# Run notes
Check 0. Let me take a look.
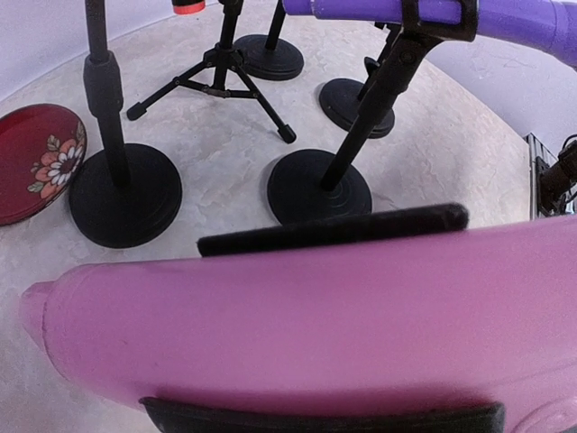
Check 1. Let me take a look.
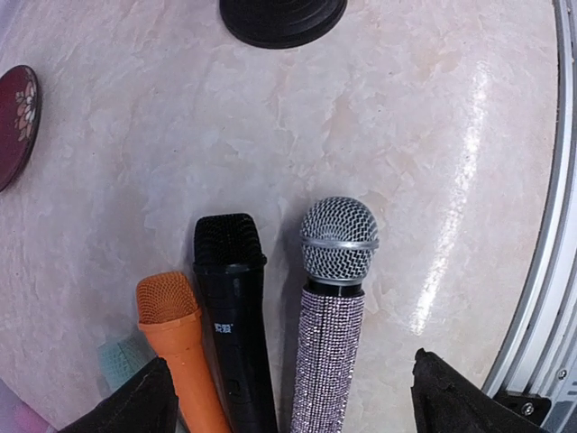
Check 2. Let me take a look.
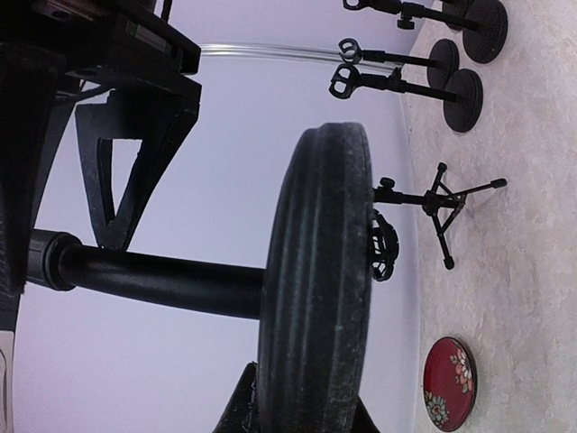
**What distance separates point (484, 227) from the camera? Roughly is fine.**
16 in

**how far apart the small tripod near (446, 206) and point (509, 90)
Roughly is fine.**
8 in

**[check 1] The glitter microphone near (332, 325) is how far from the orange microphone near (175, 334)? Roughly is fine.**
4 in

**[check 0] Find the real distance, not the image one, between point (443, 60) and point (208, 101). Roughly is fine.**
25 in

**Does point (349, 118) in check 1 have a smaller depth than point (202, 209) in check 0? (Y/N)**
Y

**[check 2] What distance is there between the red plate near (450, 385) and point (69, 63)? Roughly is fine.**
23 in

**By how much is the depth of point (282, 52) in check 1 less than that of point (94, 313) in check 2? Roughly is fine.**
15 in

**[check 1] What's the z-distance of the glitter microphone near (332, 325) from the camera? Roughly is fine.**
7 in

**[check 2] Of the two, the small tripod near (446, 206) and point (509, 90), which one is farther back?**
The small tripod near (446, 206)

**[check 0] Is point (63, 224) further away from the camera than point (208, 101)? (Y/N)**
N

